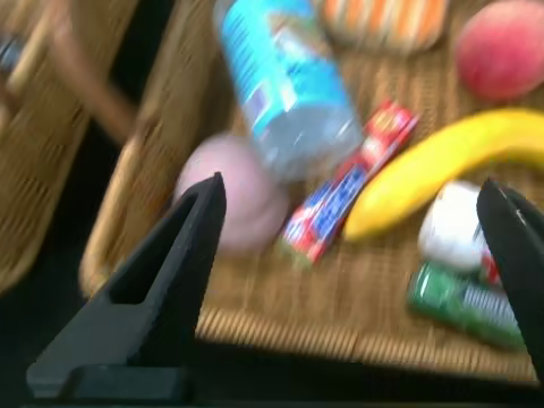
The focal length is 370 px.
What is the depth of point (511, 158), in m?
0.256
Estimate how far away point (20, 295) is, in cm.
22.6
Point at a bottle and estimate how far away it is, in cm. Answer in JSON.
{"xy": [302, 119], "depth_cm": 20.8}
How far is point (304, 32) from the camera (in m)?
0.228
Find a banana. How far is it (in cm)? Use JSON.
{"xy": [528, 136], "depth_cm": 23.8}
